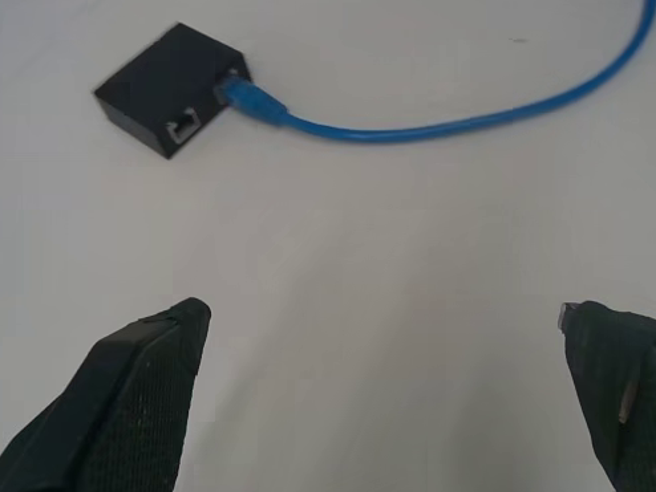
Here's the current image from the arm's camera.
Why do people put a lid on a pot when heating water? A lid keeps heat and steam in, so the water boils sooner and uses less energy.
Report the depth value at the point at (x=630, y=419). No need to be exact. The depth is 7cm.
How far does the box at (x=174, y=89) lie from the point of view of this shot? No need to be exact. Approximately 23cm.
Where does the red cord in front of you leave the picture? The cord is blue, and it leaves at the top right.
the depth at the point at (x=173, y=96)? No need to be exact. Looks like 23cm.
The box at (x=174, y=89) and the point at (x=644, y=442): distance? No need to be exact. It's about 22cm.
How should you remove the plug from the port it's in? Hold the box steady, press the plug's release clip and pull it straight out by the connector rather than by the cord.
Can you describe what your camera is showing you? I see a plain, pale surface with a small black box that has a blue network cable plugged into it. The cable curves away towards the upper right. My two dark gripper fingers show at the lower left and right edges.
